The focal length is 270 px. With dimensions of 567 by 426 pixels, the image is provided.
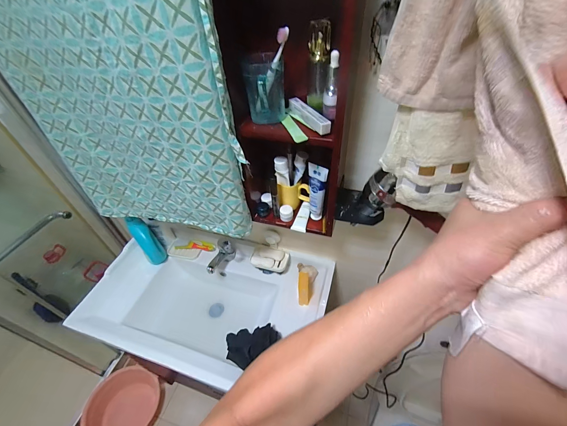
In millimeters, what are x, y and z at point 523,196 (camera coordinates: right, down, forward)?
(187, -13, 207)

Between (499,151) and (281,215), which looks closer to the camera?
(499,151)

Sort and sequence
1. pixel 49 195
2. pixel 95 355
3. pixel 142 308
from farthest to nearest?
pixel 95 355 > pixel 49 195 > pixel 142 308

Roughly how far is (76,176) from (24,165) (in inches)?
34.31

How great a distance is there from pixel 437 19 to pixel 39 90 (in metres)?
0.786

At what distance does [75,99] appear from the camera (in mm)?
597

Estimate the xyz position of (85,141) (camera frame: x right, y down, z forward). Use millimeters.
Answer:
(-501, -180, 668)

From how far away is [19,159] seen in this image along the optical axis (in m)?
1.260

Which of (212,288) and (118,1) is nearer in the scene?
(118,1)

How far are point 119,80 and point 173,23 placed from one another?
0.609 feet

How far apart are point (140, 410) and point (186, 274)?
2.731 ft

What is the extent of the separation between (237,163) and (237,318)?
680 mm

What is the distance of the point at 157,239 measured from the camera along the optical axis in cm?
99.8

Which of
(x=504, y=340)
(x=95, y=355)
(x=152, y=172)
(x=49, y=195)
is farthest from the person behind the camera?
(x=95, y=355)

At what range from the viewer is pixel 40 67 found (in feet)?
1.827

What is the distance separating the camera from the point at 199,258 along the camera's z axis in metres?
1.059

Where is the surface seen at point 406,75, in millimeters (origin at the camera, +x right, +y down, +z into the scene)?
(163, -183, 352)

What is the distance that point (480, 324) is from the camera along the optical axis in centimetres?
21.7

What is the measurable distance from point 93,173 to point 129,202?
11.9 cm

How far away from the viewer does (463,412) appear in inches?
9.21

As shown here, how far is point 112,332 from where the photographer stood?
35.46 inches

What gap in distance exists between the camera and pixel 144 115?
54.1cm

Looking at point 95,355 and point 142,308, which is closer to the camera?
point 142,308
